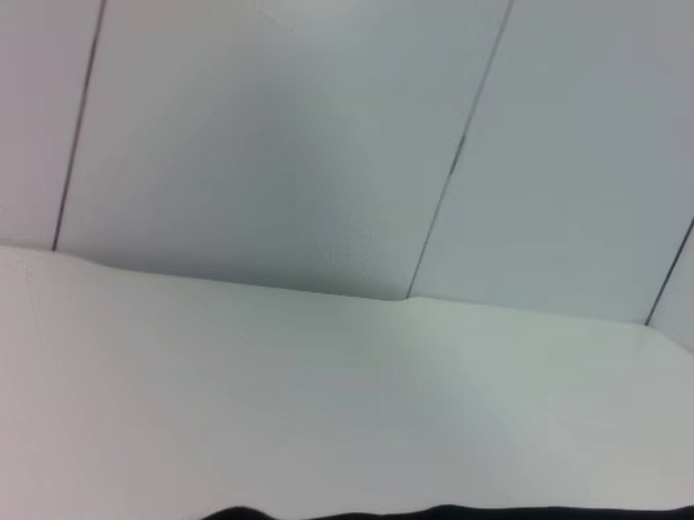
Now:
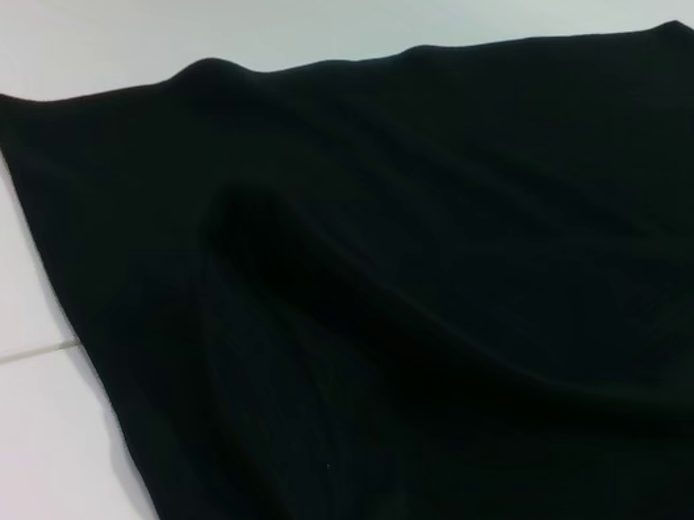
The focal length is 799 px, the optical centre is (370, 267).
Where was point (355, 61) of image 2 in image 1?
[380, 515]
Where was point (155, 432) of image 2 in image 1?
out of view
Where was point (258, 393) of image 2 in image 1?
out of view
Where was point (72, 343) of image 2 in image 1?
out of view
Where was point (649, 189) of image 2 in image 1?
out of view
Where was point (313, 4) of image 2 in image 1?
[347, 418]
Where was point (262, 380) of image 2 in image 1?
out of view
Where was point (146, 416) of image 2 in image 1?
out of view
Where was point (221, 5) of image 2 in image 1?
[260, 408]
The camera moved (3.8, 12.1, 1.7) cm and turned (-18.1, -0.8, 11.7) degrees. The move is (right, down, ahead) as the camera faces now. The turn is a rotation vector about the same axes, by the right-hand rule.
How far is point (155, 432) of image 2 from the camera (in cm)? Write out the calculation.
Same point in image 1: out of view, so can't triangulate
Depth by eye ≈ 26.0 cm
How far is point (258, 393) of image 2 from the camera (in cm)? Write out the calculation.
Same point in image 1: out of view, so can't triangulate
Depth by eye ≈ 27.5 cm
